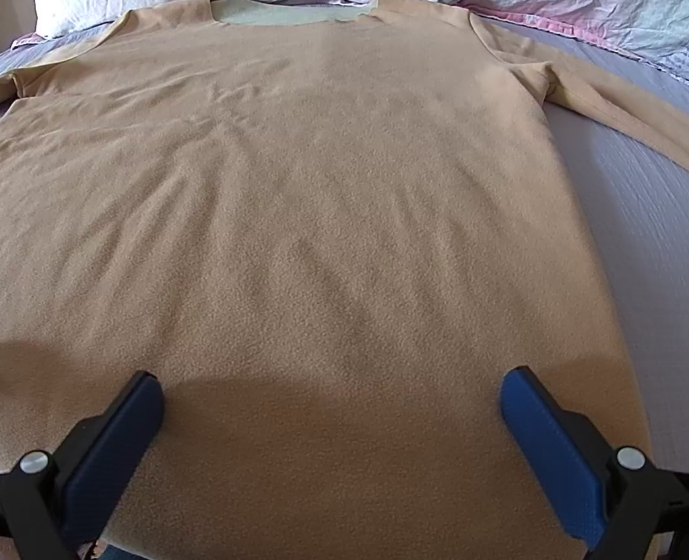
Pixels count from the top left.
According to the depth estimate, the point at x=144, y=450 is 3.6 inches from the camera.
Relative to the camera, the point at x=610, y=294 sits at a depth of 5.1 inches.
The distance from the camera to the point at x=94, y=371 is 4.5 inches.
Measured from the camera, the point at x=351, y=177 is 6.7 inches away.
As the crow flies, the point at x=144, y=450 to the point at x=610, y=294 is 6.4 inches.
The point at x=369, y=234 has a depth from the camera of 5.9 inches.
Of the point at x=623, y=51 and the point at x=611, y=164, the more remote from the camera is the point at x=623, y=51.
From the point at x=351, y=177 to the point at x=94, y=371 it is 5.0 inches.
